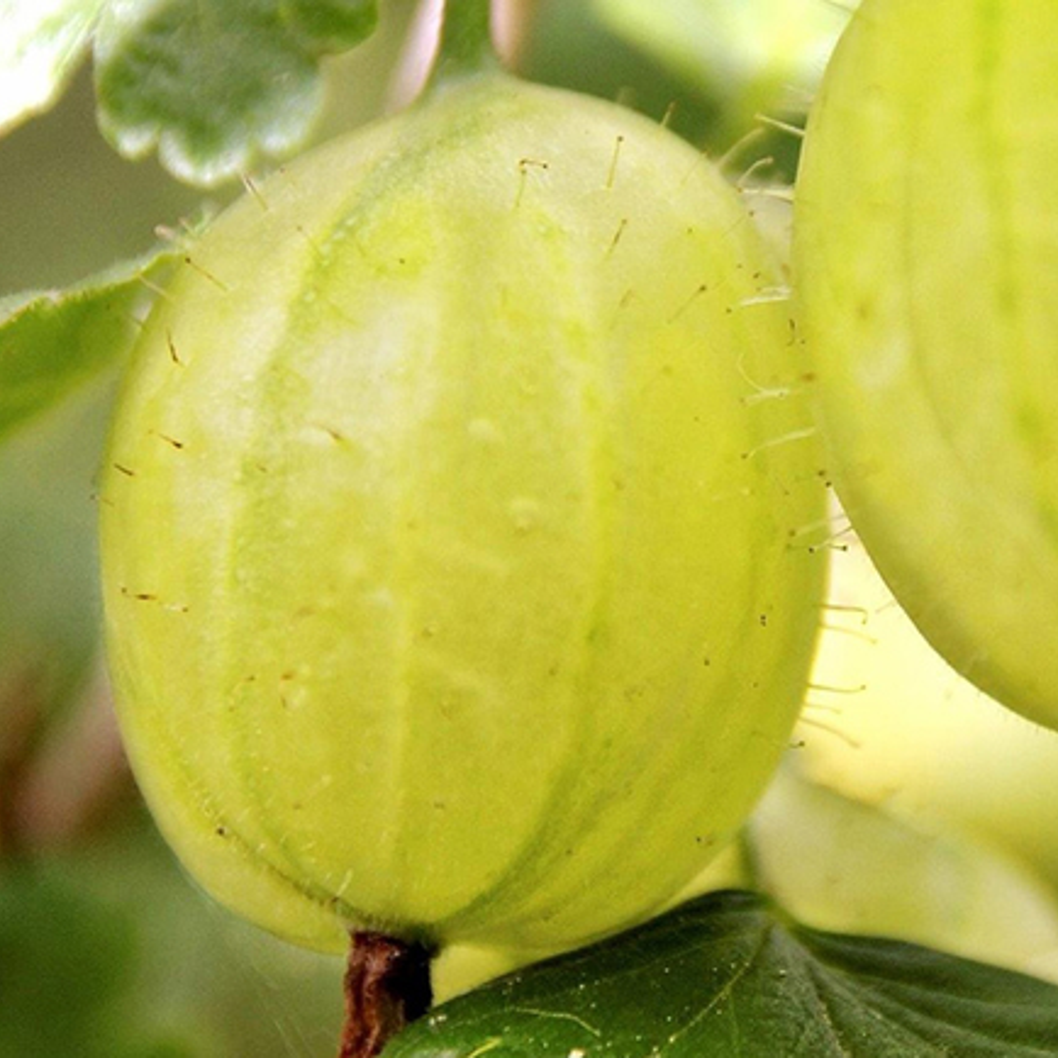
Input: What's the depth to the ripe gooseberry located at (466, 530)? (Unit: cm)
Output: 7.1 centimetres
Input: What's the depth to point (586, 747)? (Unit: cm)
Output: 7.3 centimetres
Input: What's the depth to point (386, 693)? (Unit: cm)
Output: 7.1 centimetres
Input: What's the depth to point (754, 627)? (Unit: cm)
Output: 7.5 centimetres
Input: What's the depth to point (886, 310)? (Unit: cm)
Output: 6.9 centimetres
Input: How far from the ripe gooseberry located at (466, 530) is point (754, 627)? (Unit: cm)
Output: 0.8 centimetres
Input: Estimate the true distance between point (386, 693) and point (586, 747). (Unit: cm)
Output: 0.5 centimetres
